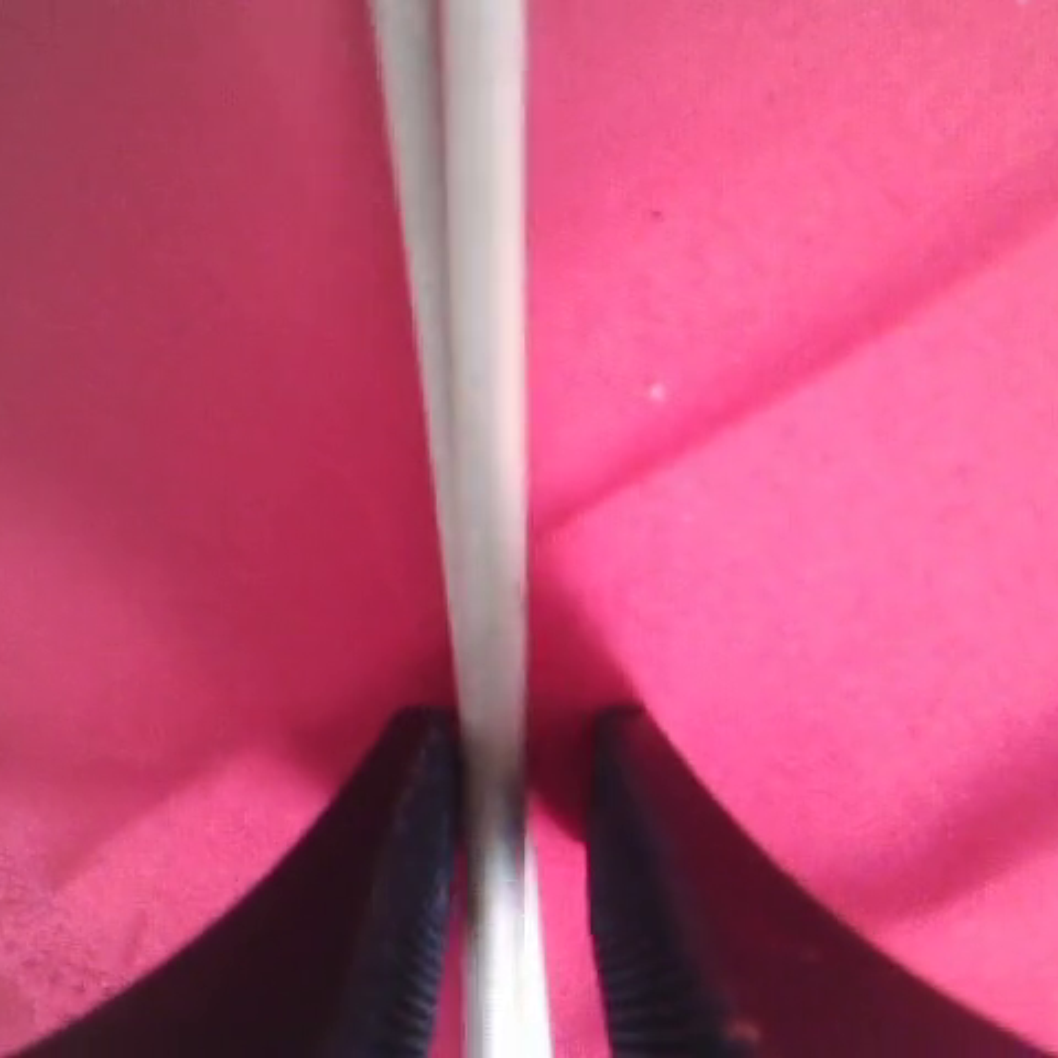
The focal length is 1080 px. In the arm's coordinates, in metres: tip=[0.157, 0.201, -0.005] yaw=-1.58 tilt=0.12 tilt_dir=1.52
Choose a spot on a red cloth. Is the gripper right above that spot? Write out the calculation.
Red cloth: at (880, 265)
Where the gripper would land: (530, 790)
Error right in the picture ≈ 0.031 m
Error up in the picture ≈ 0.058 m
Picture right, in the arm's axes = (cos(yaw), sin(yaw)) = (cos(-1.58), sin(-1.58)) = (-0.009, -1.000)
Picture up, in the arm's axes = (-sin(yaw), cos(yaw)) = (1.000, -0.009)
Move = error right × picture right + error up × picture up = 0.031 × (-0.009, -1.000) + 0.058 × (1.000, -0.009) = (0.058, -0.032) m
Target = tip + move = (0.157, 0.201) + (0.058, -0.032) = (0.215, 0.169) m
Distance to move = √(0.058² + (-0.032)²) = 0.066 m
Lined up (within 0.02 m)? 0.066 ≥ 0.02, so no
